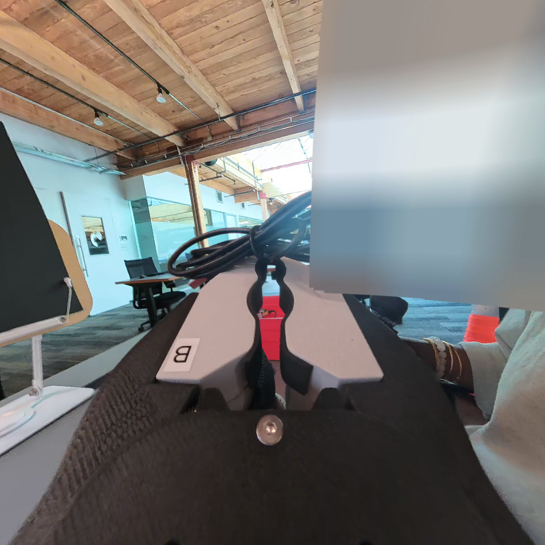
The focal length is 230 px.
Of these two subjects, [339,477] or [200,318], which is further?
[200,318]

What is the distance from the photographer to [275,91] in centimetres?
377.6

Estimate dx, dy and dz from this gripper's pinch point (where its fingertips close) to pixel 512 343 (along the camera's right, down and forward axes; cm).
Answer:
(32.8, 10.2, 15.6)

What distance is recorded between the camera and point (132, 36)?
2576mm

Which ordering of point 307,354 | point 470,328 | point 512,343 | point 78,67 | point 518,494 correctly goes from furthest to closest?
point 78,67, point 470,328, point 512,343, point 518,494, point 307,354

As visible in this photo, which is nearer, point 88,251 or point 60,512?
point 60,512

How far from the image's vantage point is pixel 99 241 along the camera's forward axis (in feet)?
15.61

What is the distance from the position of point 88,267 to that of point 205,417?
18.877 ft

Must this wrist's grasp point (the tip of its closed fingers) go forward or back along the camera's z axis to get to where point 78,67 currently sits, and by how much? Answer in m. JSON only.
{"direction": "forward", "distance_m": 2.644}

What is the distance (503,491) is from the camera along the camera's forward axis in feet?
0.64

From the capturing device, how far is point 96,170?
4.81 m

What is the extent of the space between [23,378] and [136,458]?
3.31m

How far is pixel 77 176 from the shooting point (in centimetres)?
445.4

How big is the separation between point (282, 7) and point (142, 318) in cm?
446.1

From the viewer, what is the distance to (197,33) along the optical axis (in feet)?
8.65

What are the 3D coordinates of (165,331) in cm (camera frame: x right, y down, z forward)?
(-3.9, 2.1, 8.2)

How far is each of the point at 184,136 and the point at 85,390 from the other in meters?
5.36

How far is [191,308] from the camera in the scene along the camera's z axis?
0.307 feet

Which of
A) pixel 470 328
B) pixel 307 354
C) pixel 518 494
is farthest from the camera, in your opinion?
pixel 470 328

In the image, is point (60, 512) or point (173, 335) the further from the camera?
point (173, 335)

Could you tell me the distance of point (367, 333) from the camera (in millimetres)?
81

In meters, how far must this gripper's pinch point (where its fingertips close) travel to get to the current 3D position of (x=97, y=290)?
5.72

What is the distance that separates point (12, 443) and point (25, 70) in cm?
458.0

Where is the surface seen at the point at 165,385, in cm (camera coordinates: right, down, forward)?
(-3.0, 3.1, 6.4)

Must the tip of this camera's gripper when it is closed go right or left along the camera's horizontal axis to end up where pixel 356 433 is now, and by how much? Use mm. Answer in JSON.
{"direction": "right", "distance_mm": 19}

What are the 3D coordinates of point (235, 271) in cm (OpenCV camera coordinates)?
(-1.9, 0.0, 11.5)
